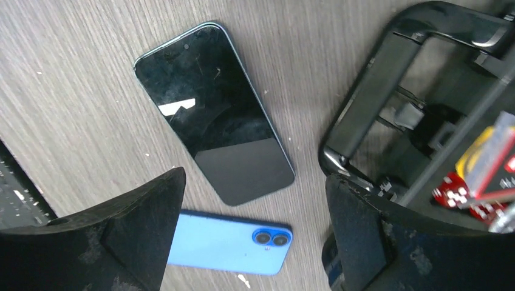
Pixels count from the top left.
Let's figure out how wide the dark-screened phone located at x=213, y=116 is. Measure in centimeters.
Probably around 7.0 cm.
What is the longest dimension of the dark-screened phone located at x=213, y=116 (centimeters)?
My estimate is 14.8 cm.
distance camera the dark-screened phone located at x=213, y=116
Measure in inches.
Estimated at 7.9 in.
